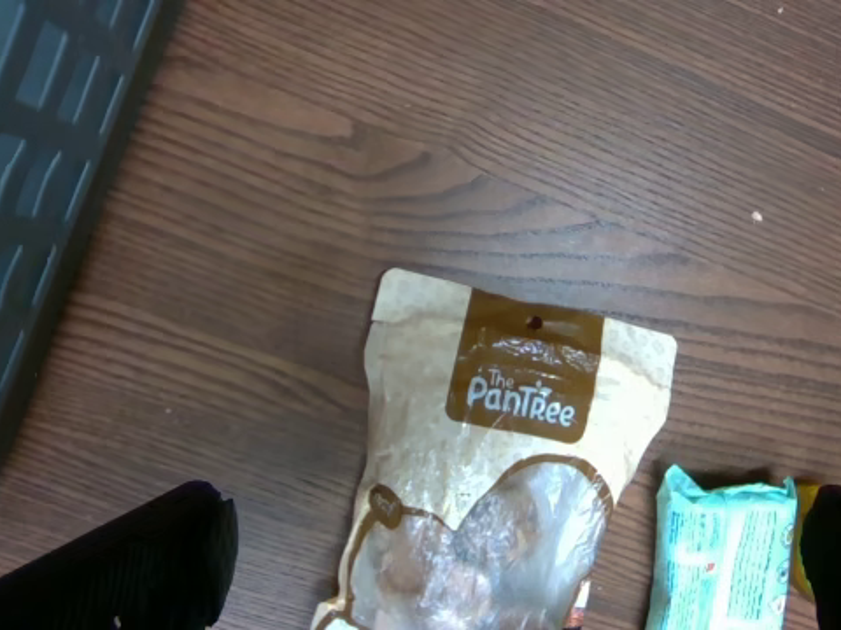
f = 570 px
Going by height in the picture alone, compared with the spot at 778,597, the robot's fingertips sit higher.
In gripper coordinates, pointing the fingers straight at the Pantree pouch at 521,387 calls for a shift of 0.010 m to the right and 0.077 m down.
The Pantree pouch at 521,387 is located 0.175 m from the end effector's fingertips.
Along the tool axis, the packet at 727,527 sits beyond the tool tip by 0.142 m.
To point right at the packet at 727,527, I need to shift 0.116 m to the right and 0.152 m down.
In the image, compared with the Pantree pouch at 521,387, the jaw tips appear lower.
